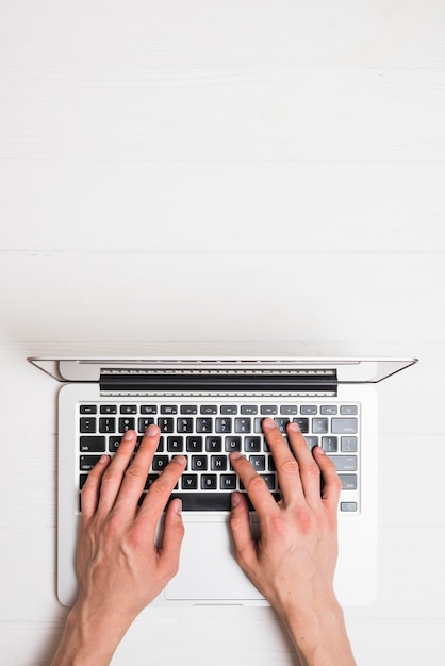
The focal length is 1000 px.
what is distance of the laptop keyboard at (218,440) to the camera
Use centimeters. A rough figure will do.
~98 centimeters

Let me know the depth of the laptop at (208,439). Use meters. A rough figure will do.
~0.98 meters

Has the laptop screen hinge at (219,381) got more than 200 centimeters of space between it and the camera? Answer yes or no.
no

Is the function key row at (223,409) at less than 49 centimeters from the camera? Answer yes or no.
no

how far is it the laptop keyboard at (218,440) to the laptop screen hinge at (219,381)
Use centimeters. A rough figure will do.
~6 centimeters

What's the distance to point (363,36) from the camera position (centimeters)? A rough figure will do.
~101 centimeters

